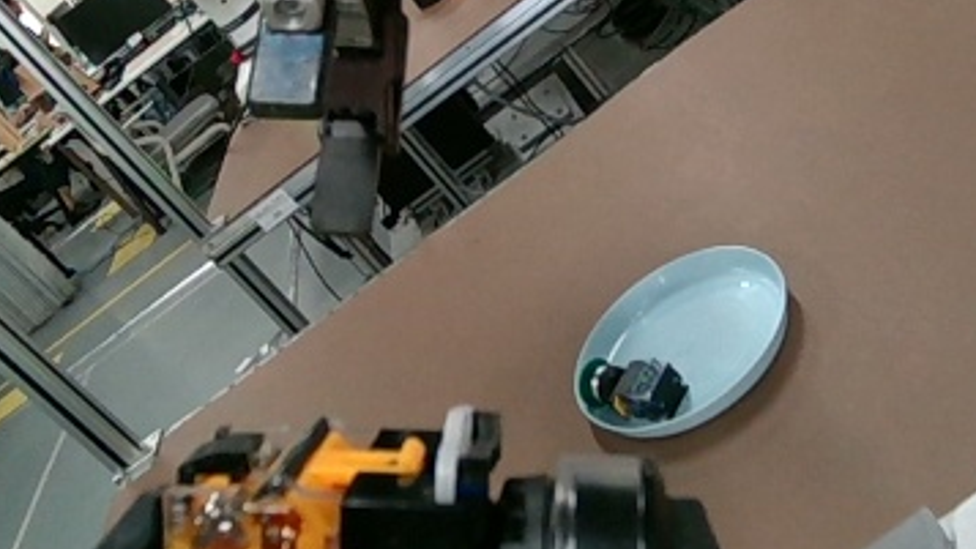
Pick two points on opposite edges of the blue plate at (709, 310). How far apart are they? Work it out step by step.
Physical size ≈ 18.2 cm
Edges: (591, 425), (775, 265)
Size in pixels = sqrt((775 - 591)^2 + (425 - 265)^2) = 244 px
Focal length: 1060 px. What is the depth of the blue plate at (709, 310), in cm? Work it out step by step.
Distance from the camera = focal length * physical size / size in pixels = 1060 * 18.2 / 244 = 79.1 cm
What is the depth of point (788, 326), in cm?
76.3
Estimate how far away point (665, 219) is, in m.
0.985
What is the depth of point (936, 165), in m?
0.804
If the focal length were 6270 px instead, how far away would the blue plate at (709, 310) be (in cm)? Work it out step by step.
Distance from the camera = focal length * physical size / size in pixels = 6270 * 18.2 / 244 = 467.7 cm
